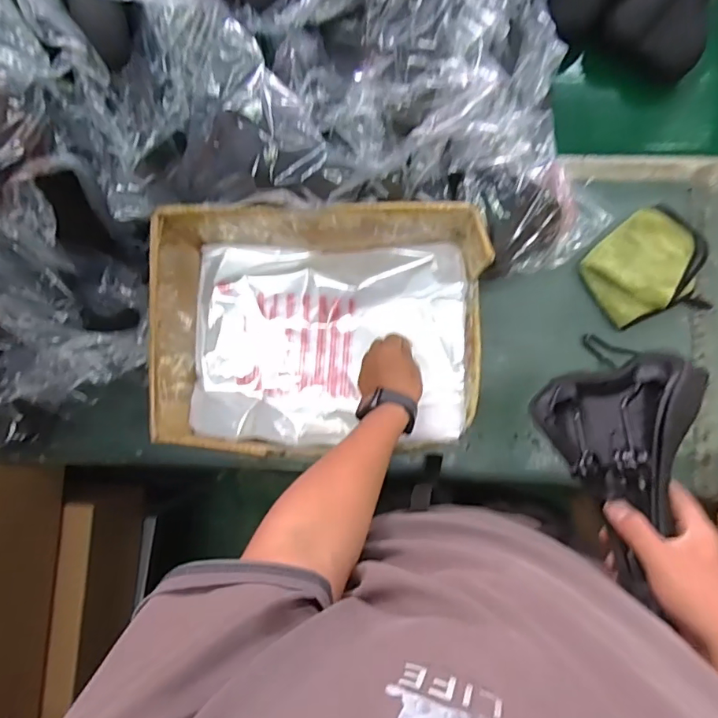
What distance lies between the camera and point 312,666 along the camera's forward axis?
0.227m

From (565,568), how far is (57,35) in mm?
675

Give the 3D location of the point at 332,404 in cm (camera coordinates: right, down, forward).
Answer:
(-4.0, 6.8, 74.8)

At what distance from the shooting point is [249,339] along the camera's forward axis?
2.481 ft

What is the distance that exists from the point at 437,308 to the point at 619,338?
0.296 meters

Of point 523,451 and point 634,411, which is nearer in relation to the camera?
point 634,411

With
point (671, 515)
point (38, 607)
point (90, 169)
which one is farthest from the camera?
point (38, 607)

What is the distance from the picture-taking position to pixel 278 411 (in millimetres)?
744

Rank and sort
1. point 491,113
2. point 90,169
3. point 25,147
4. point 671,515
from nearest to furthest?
point 671,515 < point 25,147 < point 90,169 < point 491,113

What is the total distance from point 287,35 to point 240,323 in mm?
381

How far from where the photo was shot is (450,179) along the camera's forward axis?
72.8cm

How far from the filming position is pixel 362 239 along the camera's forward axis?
2.334ft

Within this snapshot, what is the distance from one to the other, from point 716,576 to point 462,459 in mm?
393

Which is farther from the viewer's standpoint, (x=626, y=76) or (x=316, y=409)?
(x=626, y=76)

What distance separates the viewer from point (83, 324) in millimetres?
668

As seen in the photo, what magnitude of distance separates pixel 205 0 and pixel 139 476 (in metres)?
0.891

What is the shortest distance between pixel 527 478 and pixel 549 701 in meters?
0.599

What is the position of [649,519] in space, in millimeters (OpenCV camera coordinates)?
(267, 148, 454)

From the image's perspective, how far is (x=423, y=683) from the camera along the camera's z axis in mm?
215

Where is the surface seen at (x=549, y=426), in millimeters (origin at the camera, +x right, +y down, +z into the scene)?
(205, 72, 532)

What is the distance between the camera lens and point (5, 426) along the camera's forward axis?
74.4 cm

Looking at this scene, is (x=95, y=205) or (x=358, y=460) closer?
(x=358, y=460)

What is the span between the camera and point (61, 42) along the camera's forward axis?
49.8 centimetres
